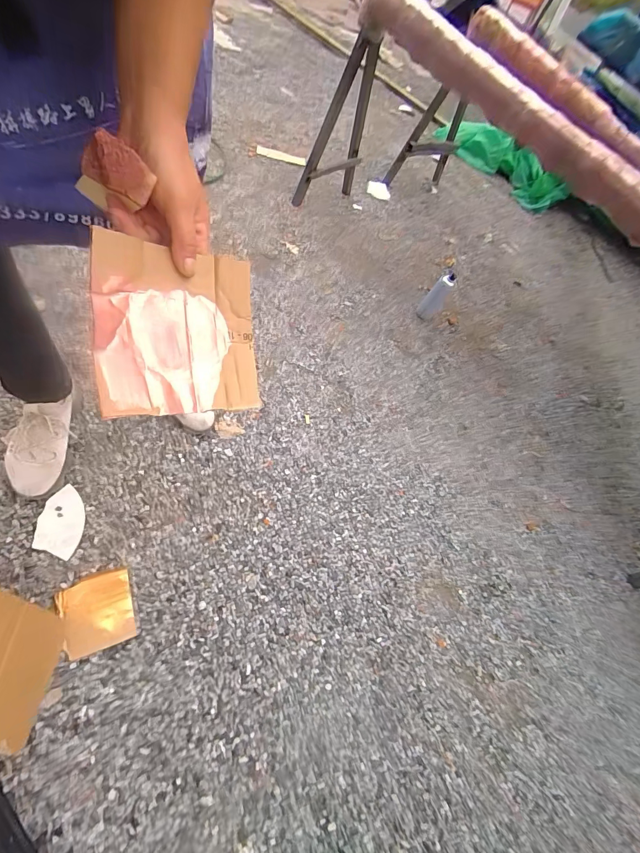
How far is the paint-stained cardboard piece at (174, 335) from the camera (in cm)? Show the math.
Endpoints: (107, 229), (107, 418)
Physical size ≈ 17.9 cm
Size in the image = 418 - 229 = 189 px
Focal length ≈ 360 px
Depth = focal length * physical size / size in the image = 360 * 17.9 / 189 = 34.1 cm
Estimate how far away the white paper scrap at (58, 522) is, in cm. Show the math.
Endpoints: (71, 484), (45, 552)
Physical size ≈ 14.4 cm
Size in the image = sqrt((71 - 45)^2 + (552 - 484)^2) = 73 px
Depth = focal length * physical size / size in the image = 360 * 14.4 / 73 = 71.0 cm
